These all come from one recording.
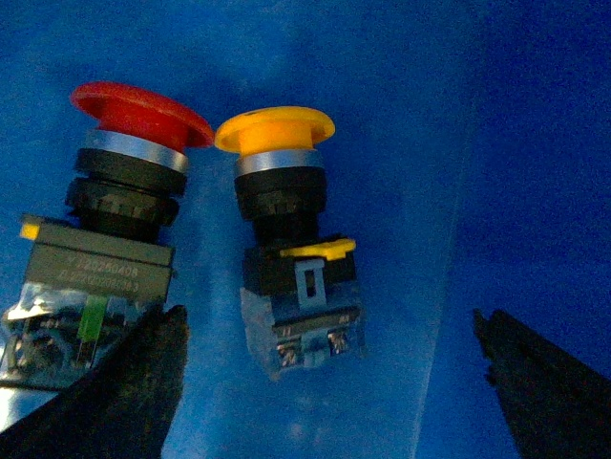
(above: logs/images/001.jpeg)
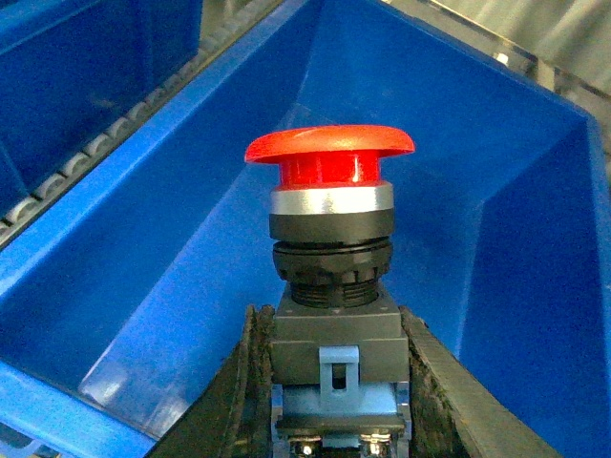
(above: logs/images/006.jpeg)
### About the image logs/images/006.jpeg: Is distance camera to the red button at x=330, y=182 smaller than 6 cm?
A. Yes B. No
B

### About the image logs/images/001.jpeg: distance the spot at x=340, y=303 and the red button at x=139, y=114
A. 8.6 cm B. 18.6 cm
A

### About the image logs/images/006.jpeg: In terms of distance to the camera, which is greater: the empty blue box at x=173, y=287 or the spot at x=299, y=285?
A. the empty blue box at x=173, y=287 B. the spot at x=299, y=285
A

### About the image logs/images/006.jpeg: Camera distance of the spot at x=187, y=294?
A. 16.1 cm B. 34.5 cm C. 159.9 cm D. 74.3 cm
B

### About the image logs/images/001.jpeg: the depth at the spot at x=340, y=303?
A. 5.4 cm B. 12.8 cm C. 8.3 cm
B

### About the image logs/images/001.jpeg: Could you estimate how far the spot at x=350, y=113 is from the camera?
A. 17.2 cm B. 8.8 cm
A

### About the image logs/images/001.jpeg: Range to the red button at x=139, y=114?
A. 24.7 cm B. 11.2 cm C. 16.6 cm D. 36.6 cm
B

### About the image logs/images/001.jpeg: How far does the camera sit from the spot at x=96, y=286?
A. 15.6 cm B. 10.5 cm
B

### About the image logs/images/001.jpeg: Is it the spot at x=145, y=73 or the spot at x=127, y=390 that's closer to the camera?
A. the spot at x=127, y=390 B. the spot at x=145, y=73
A

